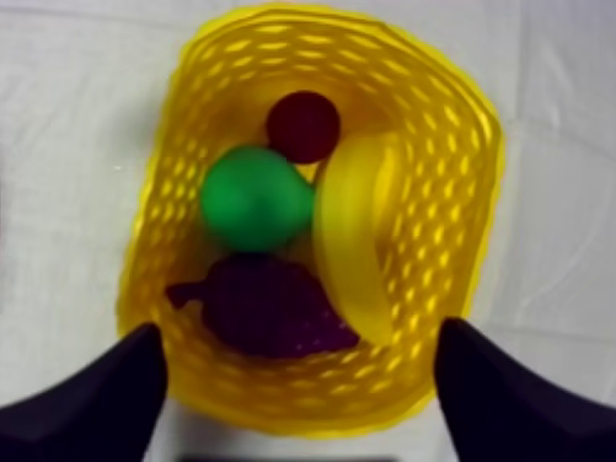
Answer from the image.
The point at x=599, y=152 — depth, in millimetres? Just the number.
359
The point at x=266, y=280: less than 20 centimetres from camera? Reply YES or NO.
NO
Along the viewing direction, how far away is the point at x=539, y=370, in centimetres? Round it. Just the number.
36
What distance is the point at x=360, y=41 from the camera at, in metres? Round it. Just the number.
0.24
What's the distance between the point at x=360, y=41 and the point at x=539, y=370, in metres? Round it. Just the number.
0.31
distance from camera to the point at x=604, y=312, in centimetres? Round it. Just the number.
37
